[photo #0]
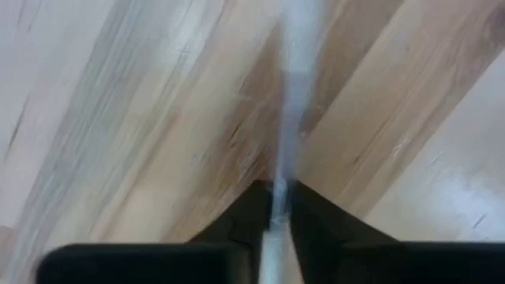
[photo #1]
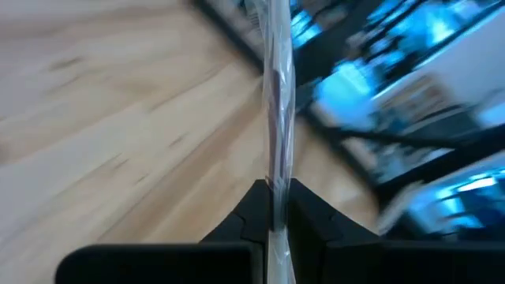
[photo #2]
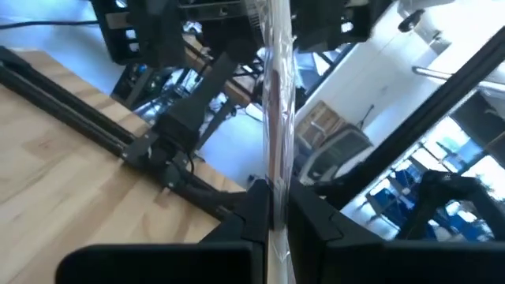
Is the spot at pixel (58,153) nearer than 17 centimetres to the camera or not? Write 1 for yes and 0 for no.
0
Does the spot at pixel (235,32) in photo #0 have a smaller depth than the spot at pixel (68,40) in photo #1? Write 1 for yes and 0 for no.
1
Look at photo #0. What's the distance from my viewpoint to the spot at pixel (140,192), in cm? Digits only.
10.4
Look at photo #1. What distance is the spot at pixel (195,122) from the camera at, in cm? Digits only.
38.4
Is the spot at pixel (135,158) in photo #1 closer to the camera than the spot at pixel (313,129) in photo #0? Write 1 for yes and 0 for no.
0
